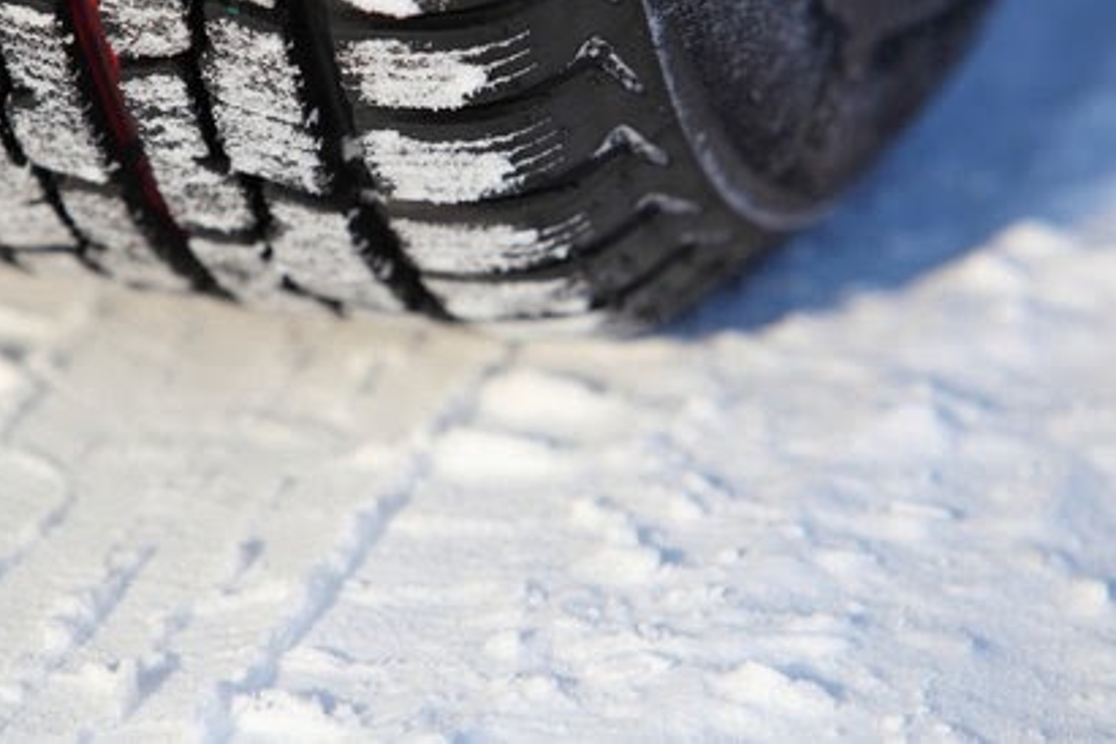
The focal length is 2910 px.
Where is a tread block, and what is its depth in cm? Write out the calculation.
Pixel: (484, 55)
Endpoints: (340, 69), (634, 36)
Size in the image = sqrt((634 - 340)^2 + (69 - 36)^2) = 296 px
Actual size: about 5.5 cm
Distance = focal length * actual size / size in the image = 2910 * 5.5 / 296 = 54.1 cm
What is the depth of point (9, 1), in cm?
55.0
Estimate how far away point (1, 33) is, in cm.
55.7
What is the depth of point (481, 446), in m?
0.63
